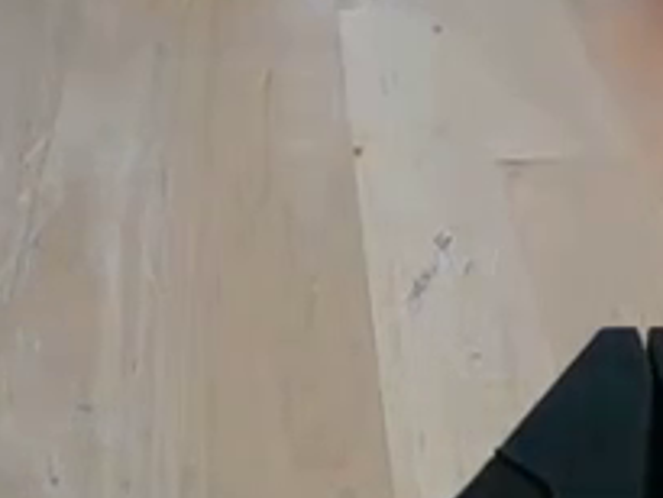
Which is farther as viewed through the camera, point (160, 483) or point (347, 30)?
point (347, 30)

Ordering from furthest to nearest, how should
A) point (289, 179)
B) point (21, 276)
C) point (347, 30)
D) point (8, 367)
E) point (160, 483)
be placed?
point (347, 30), point (289, 179), point (21, 276), point (8, 367), point (160, 483)

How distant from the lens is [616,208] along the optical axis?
0.324 meters

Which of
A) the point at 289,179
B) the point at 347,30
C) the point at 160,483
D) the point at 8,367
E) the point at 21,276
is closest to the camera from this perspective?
the point at 160,483

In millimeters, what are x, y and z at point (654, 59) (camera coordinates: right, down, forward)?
(125, -73, 390)

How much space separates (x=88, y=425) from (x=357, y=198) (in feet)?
0.347

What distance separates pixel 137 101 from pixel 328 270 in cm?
10.3

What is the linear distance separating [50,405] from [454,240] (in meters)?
0.118

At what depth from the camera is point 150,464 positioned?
0.840 feet

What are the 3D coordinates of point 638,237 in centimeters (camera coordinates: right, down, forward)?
(9.5, -0.3, 31.3)

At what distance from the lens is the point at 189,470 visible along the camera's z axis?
0.255 m

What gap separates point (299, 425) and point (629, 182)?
0.141 m

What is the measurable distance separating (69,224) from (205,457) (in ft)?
0.311

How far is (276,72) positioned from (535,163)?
10.0 centimetres

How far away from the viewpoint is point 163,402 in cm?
27.0

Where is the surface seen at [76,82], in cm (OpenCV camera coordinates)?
(-8.3, -5.7, 37.2)

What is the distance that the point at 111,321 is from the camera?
0.954ft

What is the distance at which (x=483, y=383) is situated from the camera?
0.272 meters

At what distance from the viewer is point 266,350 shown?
0.282 m

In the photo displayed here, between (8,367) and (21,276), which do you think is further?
(21,276)

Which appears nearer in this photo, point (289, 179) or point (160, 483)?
point (160, 483)

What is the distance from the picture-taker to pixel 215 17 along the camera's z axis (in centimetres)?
40.6

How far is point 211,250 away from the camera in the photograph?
31.1 centimetres
